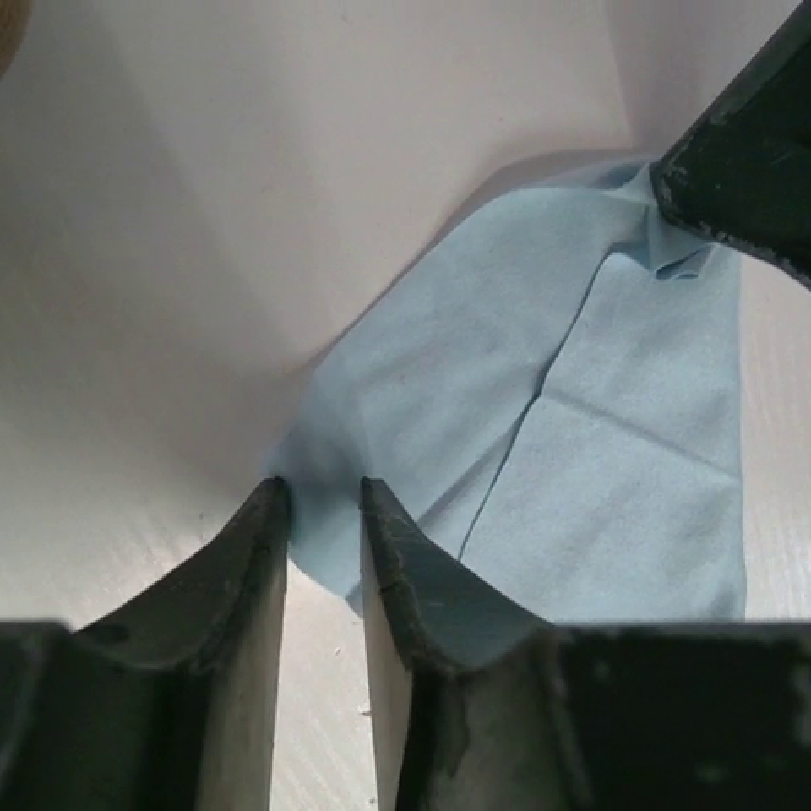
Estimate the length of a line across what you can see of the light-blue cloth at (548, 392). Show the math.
Actual span ≈ 9.3 cm
Opposite edges: (305, 398), (739, 389)
Span in pixels = sqrt((739 - 305)^2 + (398 - 389)^2) = 434 px
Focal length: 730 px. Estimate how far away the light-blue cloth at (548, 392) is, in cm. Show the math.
Distance = focal length * actual span / span in pixels = 730 * 9.3 / 434 = 15.6 cm
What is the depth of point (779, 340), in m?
0.154
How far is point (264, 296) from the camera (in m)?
0.139
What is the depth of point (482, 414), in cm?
15.2
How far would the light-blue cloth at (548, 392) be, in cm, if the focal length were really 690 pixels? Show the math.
Distance = focal length * actual span / span in pixels = 690 * 9.3 / 434 = 14.8 cm
